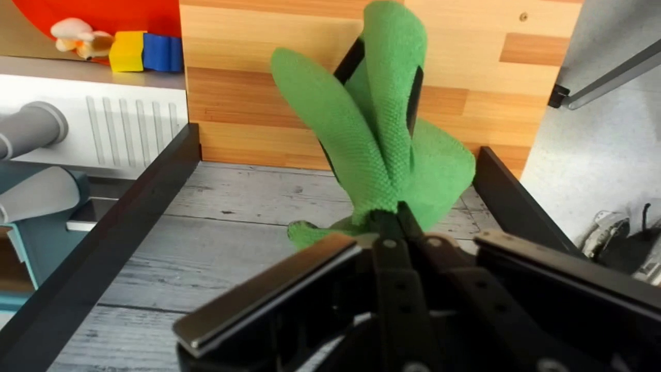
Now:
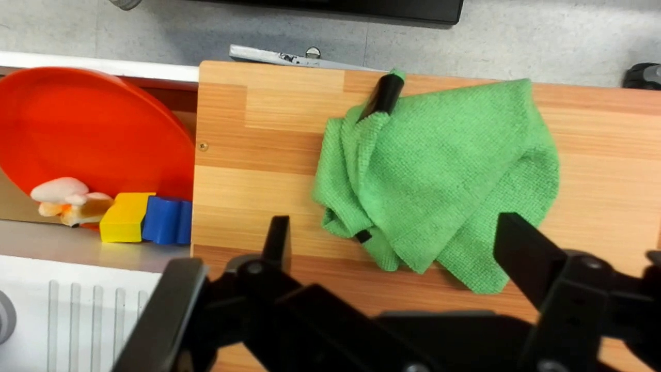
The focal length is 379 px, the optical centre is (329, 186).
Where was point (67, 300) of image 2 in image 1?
[102, 110]
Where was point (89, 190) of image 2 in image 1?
[92, 29]
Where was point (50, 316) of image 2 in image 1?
[92, 121]
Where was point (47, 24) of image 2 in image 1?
out of view
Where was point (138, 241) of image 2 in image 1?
[141, 70]
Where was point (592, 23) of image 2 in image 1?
out of view
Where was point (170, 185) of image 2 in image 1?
[158, 24]
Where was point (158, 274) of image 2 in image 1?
[164, 88]
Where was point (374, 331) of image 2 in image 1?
on the gripper
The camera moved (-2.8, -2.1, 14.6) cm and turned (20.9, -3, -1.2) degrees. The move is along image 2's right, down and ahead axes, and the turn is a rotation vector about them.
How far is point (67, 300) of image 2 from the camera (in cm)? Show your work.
Same point in image 1: (102, 110)
Lens distortion: small
Without the rotation = (102, 110) rotated by (-20.9, 3, 1.2) degrees = (130, 246)
Disparity in x = 130 - 67 = 63 px
Pixels from centre = 130 - 329 = -199 px
Depth = (focal length × move right - pixels from centre × move ahead) / disparity = (379 × (-2.8) - (-199) × 14.6) / 63 = (-1061.2 - (-2905.4)) / 63 = 1844.2 / 63 = 29.3 cm
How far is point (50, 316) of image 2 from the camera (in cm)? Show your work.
Same point in image 1: (92, 121)
Lens distortion: small
Without the rotation = (92, 121) rotated by (-20.9, 3, 1.2) degrees = (118, 256)
Disparity in x = 118 - 50 = 68 px
Pixels from centre = 118 - 329 = -211 px
Depth = (focal length × move right - pixels from centre × move ahead) / disparity = (379 × (-2.8) - (-211) × 14.6) / 68 = (-1061.2 - (-3080.6)) / 68 = 2019.4 / 68 = 29.7 cm
